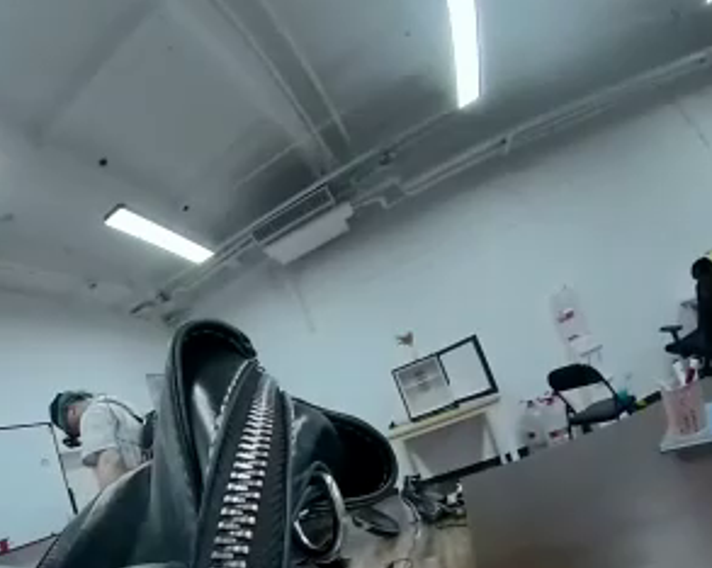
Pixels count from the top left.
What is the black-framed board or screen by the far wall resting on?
It is resting on a light-coloured table or stand against the wall.

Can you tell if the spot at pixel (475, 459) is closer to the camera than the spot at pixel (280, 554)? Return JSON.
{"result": false}

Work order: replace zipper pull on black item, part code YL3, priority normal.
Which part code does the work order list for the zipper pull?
YL3

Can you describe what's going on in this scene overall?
A tilted view shows a white-walled room with bright ceiling lights and pipes running overhead. A shiny black leather-like item with a metal zipper fills much of the foreground, while someone wearing a cap and a light top leans over on the left. Black chairs and a black-framed board or screen are visible toward the right.

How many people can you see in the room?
One person.

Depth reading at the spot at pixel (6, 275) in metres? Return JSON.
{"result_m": 2.22}

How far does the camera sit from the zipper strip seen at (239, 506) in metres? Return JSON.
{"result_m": 0.07}

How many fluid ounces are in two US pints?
32 fluid ounces

